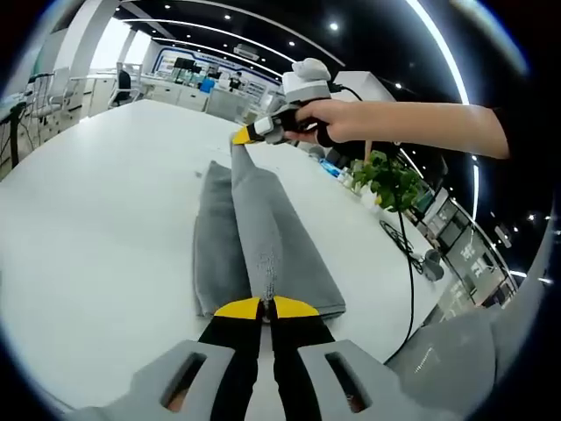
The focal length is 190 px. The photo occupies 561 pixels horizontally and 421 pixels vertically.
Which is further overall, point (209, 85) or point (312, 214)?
point (209, 85)

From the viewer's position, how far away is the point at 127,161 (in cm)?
26.5

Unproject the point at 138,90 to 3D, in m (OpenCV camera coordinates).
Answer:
(-1.755, -1.595, 1.532)

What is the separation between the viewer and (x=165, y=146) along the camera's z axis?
1.247 ft

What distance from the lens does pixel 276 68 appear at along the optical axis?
4839mm

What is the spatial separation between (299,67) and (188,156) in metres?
0.317

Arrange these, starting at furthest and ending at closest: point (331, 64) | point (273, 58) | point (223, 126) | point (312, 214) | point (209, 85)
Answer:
point (273, 58)
point (331, 64)
point (209, 85)
point (223, 126)
point (312, 214)

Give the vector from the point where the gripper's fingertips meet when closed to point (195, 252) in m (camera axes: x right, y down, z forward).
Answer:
(-0.090, -0.004, 0.081)

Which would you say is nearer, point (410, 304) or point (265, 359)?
point (265, 359)

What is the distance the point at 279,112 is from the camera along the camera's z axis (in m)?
0.240

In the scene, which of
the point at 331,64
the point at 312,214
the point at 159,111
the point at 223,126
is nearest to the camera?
the point at 312,214

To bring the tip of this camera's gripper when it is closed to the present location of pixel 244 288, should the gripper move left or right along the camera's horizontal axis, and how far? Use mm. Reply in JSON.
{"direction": "left", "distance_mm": 30}

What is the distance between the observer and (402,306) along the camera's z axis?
1.011 feet

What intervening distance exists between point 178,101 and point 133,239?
8.859 feet

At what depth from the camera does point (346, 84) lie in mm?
3068

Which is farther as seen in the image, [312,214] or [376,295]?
[312,214]

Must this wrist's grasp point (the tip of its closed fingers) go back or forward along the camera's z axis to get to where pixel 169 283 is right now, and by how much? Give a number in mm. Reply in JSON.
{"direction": "forward", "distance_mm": 34}

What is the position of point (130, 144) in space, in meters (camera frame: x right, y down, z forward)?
(-0.332, -0.160, 0.313)

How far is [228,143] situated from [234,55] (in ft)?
20.620

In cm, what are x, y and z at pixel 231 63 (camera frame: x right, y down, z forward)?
(-136.8, -490.8, 452.3)

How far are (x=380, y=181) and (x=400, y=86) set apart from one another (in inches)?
143.15

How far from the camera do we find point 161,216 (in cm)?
22.1

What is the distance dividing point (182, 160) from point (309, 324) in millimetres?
404

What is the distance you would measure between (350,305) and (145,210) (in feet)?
1.092

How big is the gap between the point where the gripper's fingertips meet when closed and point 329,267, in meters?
0.212

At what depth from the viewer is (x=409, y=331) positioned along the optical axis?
0.242 meters

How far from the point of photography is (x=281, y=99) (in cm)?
320.6
